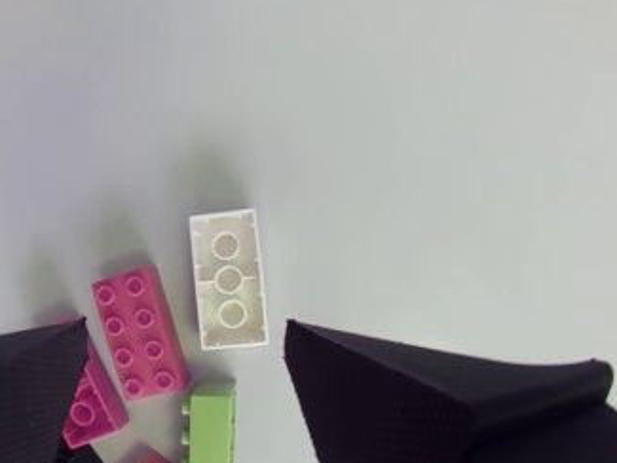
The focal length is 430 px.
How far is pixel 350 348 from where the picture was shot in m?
0.090

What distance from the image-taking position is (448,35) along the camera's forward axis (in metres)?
0.243

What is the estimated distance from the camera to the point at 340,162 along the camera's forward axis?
8.98 inches

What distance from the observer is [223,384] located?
204 mm

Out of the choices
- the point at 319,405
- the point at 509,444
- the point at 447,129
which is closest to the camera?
the point at 509,444

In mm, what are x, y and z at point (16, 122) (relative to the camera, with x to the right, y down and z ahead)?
(-175, -68, 213)

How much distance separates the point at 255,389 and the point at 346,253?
84 millimetres

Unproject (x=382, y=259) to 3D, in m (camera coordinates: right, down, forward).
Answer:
(0.039, 0.014, 0.225)

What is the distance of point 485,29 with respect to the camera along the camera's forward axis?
0.247m

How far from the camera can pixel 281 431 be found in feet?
0.696

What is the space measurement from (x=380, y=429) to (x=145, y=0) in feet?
0.858

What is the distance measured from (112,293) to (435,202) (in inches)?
6.84

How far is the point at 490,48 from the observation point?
0.245 metres

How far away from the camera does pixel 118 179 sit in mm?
216

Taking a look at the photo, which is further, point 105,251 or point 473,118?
point 473,118

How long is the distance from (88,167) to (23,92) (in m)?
0.074

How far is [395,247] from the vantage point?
22.7 cm

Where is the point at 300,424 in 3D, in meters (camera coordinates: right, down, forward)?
(0.000, 0.101, 0.214)

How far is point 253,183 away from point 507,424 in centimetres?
18.6

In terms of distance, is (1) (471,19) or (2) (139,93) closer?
(2) (139,93)

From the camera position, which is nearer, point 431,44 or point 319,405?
point 319,405

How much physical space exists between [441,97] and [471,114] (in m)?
0.021

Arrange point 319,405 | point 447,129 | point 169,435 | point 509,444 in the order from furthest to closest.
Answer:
point 447,129, point 169,435, point 319,405, point 509,444
